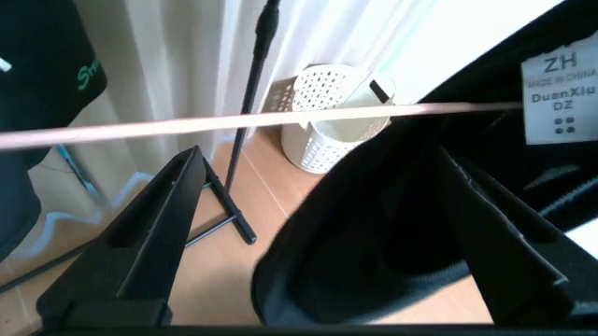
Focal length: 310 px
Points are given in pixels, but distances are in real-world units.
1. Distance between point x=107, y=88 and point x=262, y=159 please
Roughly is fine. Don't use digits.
Seventy-five centimetres.
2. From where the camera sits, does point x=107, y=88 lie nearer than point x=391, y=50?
Yes.
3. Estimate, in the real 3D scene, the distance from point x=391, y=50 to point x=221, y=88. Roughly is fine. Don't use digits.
Eighty-four centimetres.
